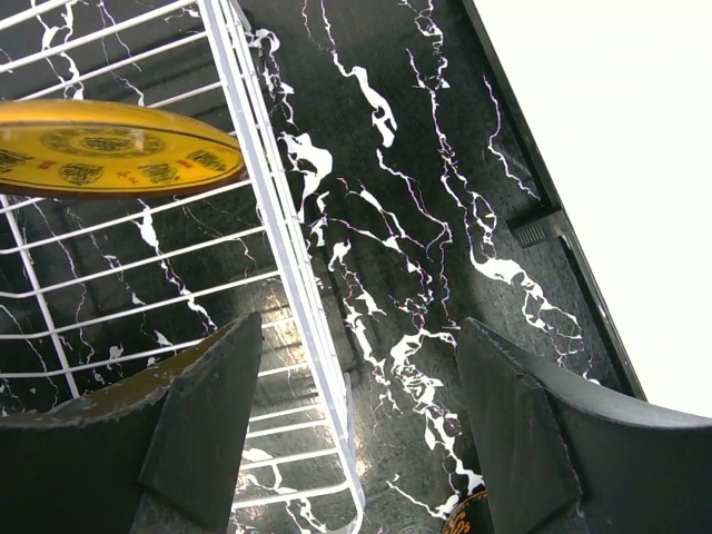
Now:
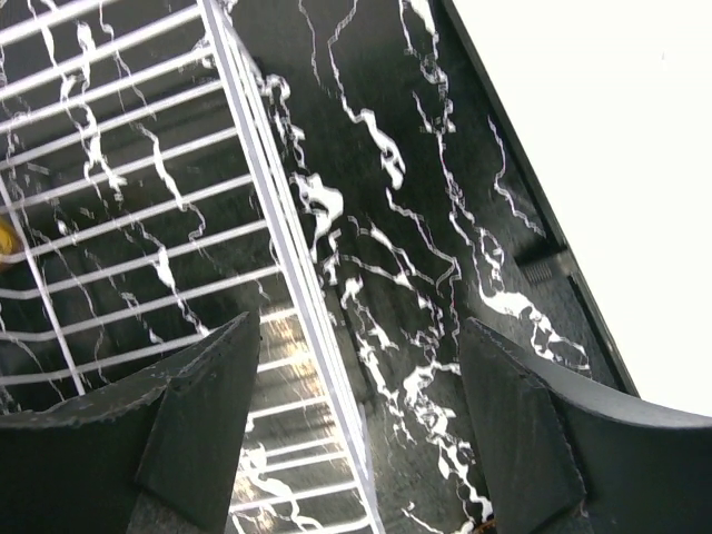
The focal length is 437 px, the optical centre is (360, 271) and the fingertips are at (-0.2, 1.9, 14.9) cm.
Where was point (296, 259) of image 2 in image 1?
[282, 221]
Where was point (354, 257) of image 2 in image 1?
[342, 220]
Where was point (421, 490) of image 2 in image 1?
[406, 461]
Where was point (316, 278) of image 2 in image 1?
[303, 241]
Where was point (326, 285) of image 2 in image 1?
[313, 247]
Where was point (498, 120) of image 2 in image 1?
[494, 76]
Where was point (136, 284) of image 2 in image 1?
[118, 244]
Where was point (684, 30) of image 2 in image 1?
out of view
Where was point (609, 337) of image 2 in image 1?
[601, 302]
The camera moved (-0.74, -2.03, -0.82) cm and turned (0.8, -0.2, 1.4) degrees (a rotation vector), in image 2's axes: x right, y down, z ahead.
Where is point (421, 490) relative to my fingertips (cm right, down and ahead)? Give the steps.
In image 1: (406, 461)
Lens distortion: small
Corrected for the turn = (406, 461) rotated by (-0.8, 0.2, -1.4) degrees = (413, 467)
Shift in y = 467 - 490 = -23 px
Pixels from centre = 467 - 271 = 196 px
Depth = (focal length * move down - pixels from centre * move ahead) / shift = (437 * (-2.03) - 196 * (-0.82)) / (-23) = (-887.11 - (-160.72)) / (-23) = -726.39 / (-23) = 31.6 cm
Right of the camera = (x - centre x) * depth / focal length = (421 - 360) * 31.6 / 437 = 4.4 cm
Down from the camera = (y - centre y) * depth / focal length = (490 - 271) * 31.6 / 437 = 15.8 cm
From the fingertips = (right, down, depth) - fingertips = (4.4, 15.8, 31.6) - (-0.2, 1.9, 14.9) = (4.6, 13.9, 16.7) cm
Between the fingers? no
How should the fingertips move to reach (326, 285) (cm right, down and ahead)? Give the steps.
In image 1: (313, 247)
Lens distortion: small
Corrected for the turn = (313, 247) rotated by (-0.8, 0.2, -1.4) degrees = (314, 254)
Shift in y = 254 - 285 = -31 px
Pixels from centre = 254 - 271 = -17 px
Depth = (focal length * move down - pixels from centre * move ahead) / shift = (437 * (-2.03) - (-17) * (-0.82)) / (-31) = (-887.11 - 13.94) / (-31) = -901.05 / (-31) = 29.1 cm
Right of the camera = (x - centre x) * depth / focal length = (326 - 360) * 29.1 / 437 = -2.3 cm
Down from the camera = (y - centre y) * depth / focal length = (285 - 271) * 29.1 / 437 = 0.9 cm
From the fingertips = (right, down, depth) - fingertips = (-2.3, 0.9, 29.1) - (-0.2, 1.9, 14.9) = (-2.1, -1.0, 14.2) cm
Between the fingers? no
